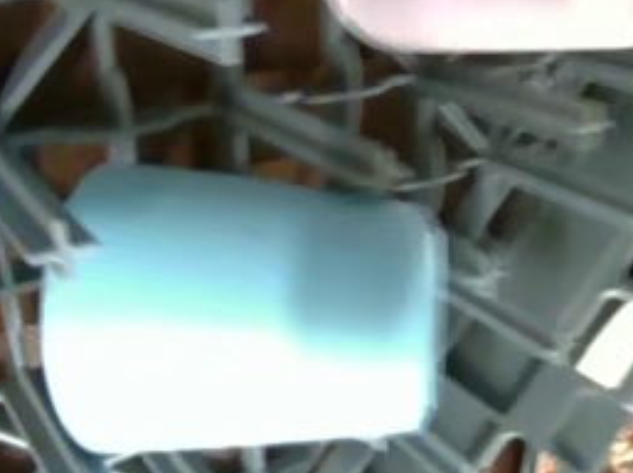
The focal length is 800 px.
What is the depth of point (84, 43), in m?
0.216
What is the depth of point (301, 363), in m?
0.178
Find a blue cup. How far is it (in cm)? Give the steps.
Position in the image: (237, 311)
Endpoints: (40, 311), (442, 311)
Size in the image = 442 - 40 = 402 px
Real size ≈ 8.9 cm
Depth = focal length · real size / size in the image = 800 · 8.9 / 402 = 17.7 cm
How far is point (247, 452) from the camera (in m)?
0.308
